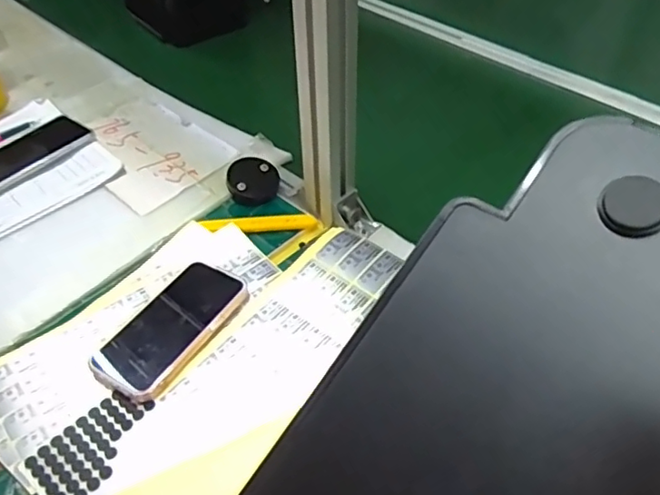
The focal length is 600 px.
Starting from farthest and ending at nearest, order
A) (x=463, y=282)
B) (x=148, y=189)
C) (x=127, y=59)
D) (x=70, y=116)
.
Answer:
1. (x=127, y=59)
2. (x=70, y=116)
3. (x=148, y=189)
4. (x=463, y=282)

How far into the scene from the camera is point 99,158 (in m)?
0.735

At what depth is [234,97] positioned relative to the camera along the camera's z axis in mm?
1120

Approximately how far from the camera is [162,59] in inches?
41.15

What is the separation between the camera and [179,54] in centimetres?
104.7

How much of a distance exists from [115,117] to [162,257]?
27.5 cm

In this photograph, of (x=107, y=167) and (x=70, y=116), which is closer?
(x=107, y=167)

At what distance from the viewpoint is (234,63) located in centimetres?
107.0

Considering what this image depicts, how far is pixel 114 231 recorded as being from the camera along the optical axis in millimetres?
653

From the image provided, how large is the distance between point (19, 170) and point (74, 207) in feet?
0.326

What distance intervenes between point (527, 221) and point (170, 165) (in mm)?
664

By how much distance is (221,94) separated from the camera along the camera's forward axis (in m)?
1.114

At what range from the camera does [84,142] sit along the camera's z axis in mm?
750

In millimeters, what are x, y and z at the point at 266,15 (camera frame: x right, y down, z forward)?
(-107, -391, 1013)

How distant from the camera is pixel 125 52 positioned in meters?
1.016

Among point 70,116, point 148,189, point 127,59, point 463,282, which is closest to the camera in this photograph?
point 463,282

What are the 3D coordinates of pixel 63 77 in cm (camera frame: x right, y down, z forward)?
(-39.1, -24.9, 88.2)

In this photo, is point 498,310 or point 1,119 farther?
point 1,119

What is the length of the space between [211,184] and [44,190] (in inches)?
7.75

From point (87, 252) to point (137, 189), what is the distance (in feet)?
0.330

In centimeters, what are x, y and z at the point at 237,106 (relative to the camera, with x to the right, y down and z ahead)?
(-17.5, -26.6, 113.3)

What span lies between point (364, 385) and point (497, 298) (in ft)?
0.097

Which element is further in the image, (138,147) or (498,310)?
(138,147)
